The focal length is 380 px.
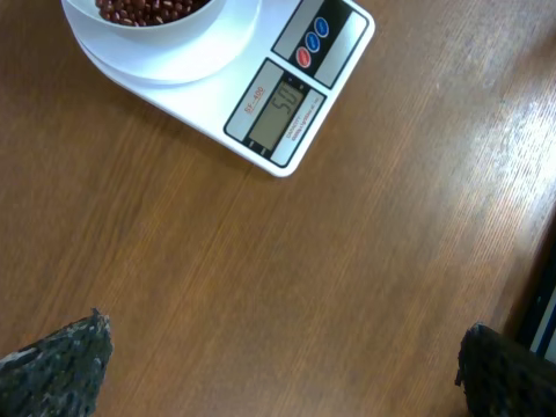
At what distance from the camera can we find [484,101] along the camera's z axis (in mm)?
316

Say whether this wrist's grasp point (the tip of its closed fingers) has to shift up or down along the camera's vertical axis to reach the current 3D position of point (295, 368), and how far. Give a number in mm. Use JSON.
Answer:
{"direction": "down", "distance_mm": 92}

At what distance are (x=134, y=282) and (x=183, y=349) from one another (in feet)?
0.210

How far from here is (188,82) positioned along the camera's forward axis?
27.6 cm

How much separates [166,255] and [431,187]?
222 millimetres

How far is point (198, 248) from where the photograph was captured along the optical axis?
29.7 cm

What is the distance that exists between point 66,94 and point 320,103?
201mm

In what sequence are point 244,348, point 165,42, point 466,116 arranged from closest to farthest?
point 165,42, point 244,348, point 466,116

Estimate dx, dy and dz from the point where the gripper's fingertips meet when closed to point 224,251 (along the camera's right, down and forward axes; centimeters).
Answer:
(-4.5, 0.0, 20.3)

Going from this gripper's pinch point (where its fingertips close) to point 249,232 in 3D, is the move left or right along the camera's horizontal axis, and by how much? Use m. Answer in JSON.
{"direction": "left", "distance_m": 0.025}

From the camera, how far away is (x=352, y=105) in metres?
0.310

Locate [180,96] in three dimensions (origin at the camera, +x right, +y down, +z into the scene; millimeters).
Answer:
(-72, -82, 280)

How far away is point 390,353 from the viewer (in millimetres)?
298

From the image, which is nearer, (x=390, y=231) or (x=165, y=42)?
(x=165, y=42)

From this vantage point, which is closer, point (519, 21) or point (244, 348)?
point (244, 348)

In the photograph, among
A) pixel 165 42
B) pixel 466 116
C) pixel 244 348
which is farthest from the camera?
pixel 466 116

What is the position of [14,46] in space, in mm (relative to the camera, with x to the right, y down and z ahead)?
(-209, -128, 303)

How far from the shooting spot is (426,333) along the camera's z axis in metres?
0.301

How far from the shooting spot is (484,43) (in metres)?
0.320

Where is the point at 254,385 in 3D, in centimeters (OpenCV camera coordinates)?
(-1.8, 13.7, 29.2)

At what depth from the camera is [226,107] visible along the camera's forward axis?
0.927 ft

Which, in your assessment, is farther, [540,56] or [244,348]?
[540,56]

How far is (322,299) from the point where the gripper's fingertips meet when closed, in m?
0.210

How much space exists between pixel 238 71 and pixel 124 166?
0.379 feet

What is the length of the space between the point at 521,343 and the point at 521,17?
0.281m

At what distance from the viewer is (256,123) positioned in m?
0.286

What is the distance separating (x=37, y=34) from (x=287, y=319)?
30.2cm
